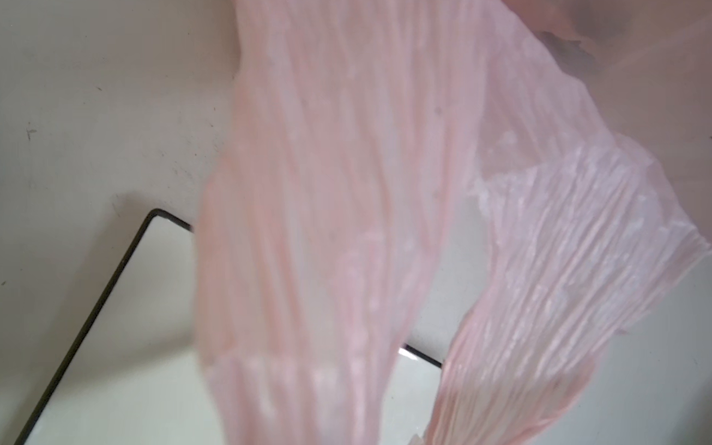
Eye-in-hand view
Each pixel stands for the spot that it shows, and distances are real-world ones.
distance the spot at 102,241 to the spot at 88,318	39 mm
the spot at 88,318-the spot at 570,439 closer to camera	the spot at 88,318
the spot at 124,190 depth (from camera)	186 mm
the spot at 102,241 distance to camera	177 mm
